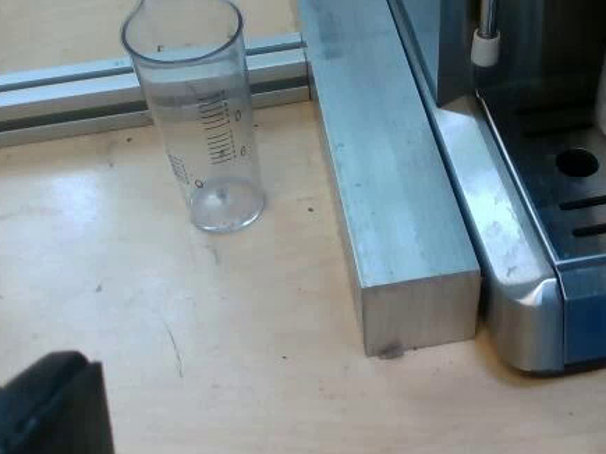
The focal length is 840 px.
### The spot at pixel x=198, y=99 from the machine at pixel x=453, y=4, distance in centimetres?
12.0 centimetres

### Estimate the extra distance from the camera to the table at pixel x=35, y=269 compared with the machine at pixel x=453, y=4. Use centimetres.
6.0 centimetres

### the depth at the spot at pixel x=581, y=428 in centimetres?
34.5 centimetres

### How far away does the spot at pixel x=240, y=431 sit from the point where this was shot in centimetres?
36.0 centimetres

